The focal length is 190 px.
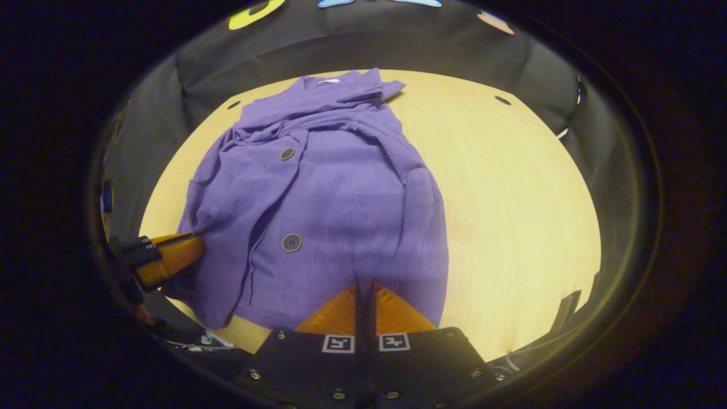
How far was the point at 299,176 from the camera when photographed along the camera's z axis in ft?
0.621

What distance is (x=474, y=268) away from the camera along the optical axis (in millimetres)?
139

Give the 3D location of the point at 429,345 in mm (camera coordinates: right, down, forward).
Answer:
(31, 61, 60)

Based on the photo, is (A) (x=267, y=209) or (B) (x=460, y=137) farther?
(B) (x=460, y=137)

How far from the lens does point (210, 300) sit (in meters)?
0.140

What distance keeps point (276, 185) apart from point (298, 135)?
0.299 ft

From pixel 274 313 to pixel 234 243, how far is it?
0.088 meters

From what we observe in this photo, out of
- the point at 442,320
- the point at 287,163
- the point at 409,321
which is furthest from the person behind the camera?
the point at 287,163

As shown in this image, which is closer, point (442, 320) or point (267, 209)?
point (442, 320)

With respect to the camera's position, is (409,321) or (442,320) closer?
(409,321)

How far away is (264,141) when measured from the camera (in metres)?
0.225

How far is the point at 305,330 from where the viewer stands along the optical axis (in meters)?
0.081

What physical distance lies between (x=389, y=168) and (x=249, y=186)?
157 millimetres

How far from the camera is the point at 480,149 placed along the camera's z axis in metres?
0.200

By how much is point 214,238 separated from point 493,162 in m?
0.357

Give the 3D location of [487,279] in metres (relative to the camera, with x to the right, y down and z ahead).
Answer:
(0.116, 0.059, 0.133)

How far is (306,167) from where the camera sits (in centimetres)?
19.3

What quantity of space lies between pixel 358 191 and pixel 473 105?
35.2cm

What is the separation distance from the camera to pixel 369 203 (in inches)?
6.54

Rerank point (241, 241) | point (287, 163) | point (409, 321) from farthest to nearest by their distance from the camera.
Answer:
point (287, 163) → point (241, 241) → point (409, 321)

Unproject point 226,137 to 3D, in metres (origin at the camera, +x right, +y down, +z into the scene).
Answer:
(-0.222, -0.162, 0.224)

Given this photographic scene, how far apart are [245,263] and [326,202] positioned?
106 millimetres

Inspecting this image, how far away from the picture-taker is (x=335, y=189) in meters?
0.177
